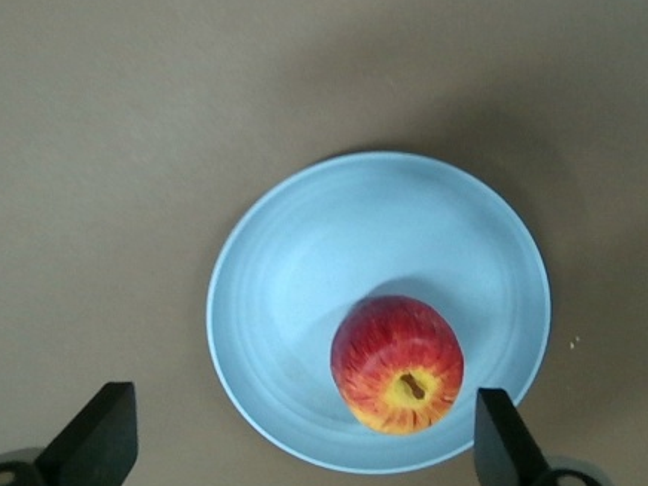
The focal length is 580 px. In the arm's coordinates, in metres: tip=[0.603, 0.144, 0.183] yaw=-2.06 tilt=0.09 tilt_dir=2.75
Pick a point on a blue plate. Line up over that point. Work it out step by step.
Blue plate: at (360, 226)
Going straight down, the gripper lands at: (323, 254)
Offset right in the picture: about 0.023 m
Offset up in the picture: about 0.017 m
Picture right, in the arm's axes = (cos(yaw), sin(yaw)) = (cos(-2.06), sin(-2.06)) = (-0.470, -0.883)
Picture up, in the arm's axes = (-sin(yaw), cos(yaw)) = (0.883, -0.470)
Move = offset right * picture right + offset up * picture up = 0.023 * (-0.470, -0.883) + 0.017 * (0.883, -0.470) = (0.004, -0.028) m
Goal = tip + move = (0.603, 0.144) + (0.004, -0.028) = (0.607, 0.116) m
Distance to move = sqrt(0.004^2 + (-0.028)^2) = 0.028 m
Lined up before the move (within 0.02 m)? 0.028 >= 0.02, so no
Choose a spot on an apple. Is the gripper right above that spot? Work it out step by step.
Apple: at (396, 360)
Going straight down, the gripper lands at: (323, 254)
Offset right in the picture: about 0.038 m
Offset up in the picture: about -0.042 m
Picture right, in the arm's axes = (cos(yaw), sin(yaw)) = (cos(-2.06), sin(-2.06)) = (-0.470, -0.883)
Picture up, in the arm's axes = (-sin(yaw), cos(yaw)) = (0.883, -0.470)
Move = offset right * picture right + offset up * picture up = 0.038 * (-0.470, -0.883) + (-0.042) * (0.883, -0.470) = (-0.055, -0.014) m
Goal = tip + move = (0.603, 0.144) + (-0.055, -0.014) = (0.548, 0.130) m
Distance to move = sqrt((-0.055)^2 + (-0.014)^2) = 0.057 m
Lined up (within 0.02 m)? 0.057 >= 0.02, so no
